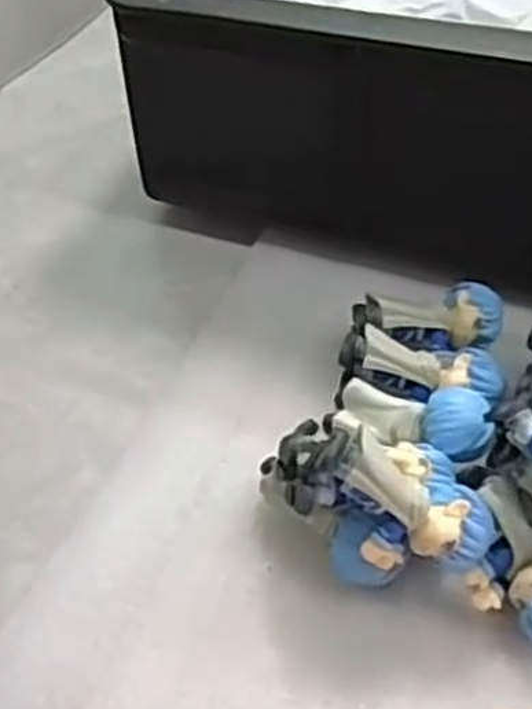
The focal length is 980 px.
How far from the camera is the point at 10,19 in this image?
61.5 centimetres

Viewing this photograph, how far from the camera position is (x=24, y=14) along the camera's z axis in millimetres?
626

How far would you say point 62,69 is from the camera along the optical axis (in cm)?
61.6

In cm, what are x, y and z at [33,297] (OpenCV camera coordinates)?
(-11.6, -2.8, 47.7)

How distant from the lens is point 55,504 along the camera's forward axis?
390mm

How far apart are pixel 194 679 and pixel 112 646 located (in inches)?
1.24

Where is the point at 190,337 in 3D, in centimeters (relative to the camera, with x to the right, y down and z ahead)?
(-3.5, -0.8, 44.9)

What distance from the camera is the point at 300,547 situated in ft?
1.198

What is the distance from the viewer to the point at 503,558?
33.5 cm

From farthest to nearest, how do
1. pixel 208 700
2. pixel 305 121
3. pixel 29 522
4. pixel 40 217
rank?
pixel 40 217, pixel 305 121, pixel 29 522, pixel 208 700

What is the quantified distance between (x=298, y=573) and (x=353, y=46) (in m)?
0.206

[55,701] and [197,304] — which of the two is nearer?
[55,701]

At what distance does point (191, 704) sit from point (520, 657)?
0.356 feet

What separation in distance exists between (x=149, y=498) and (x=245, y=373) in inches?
2.97

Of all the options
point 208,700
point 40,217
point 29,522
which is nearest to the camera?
point 208,700

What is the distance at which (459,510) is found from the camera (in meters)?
0.324

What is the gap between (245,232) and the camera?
1.614ft

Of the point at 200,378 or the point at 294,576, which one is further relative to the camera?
the point at 200,378

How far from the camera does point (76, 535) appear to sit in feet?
1.245

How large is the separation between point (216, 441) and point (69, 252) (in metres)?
0.153

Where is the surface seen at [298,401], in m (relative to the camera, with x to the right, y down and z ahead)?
(0.014, 0.020, 0.423)

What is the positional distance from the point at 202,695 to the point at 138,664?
25mm
